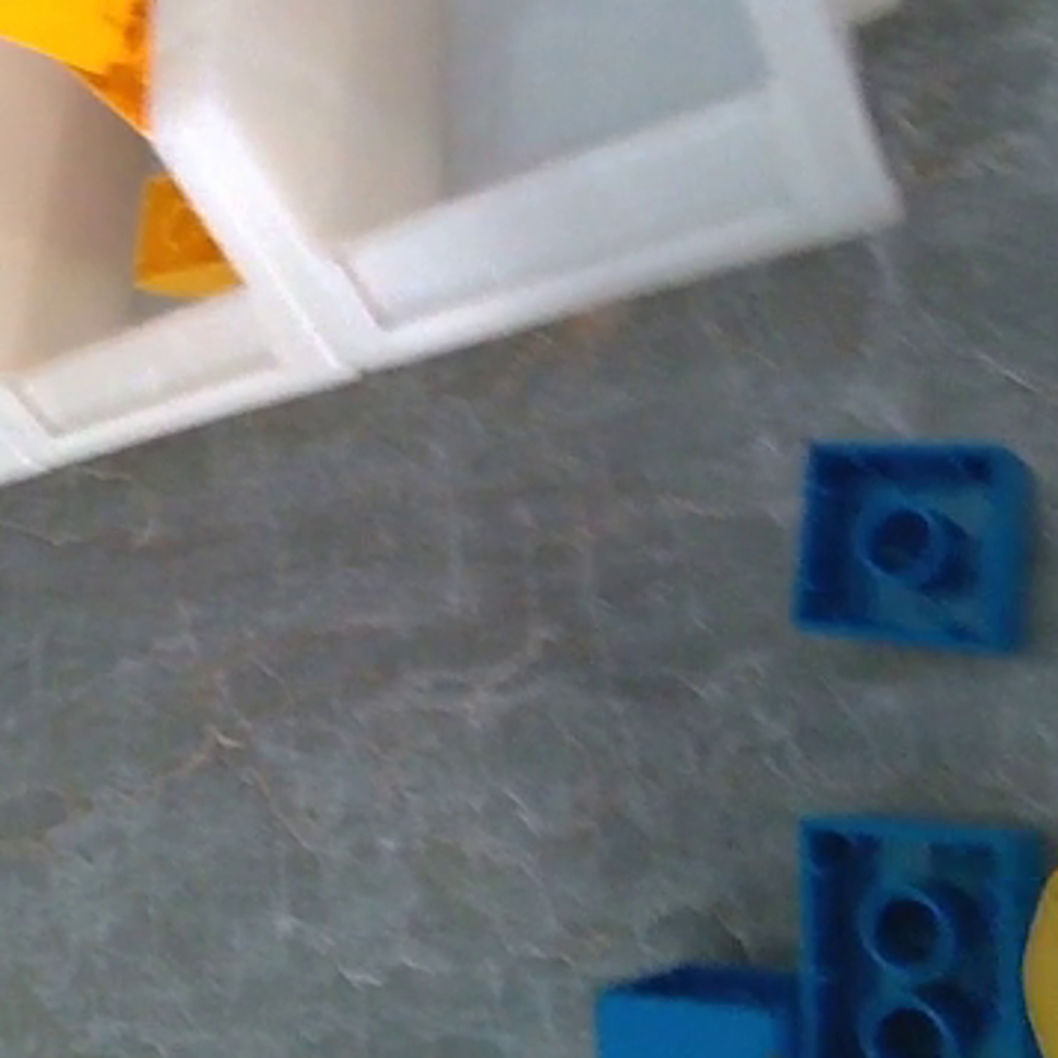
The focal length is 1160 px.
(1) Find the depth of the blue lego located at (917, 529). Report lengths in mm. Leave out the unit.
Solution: 189
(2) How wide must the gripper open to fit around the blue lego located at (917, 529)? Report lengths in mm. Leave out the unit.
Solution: 34
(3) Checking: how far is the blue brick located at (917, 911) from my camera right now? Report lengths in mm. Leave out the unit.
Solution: 180
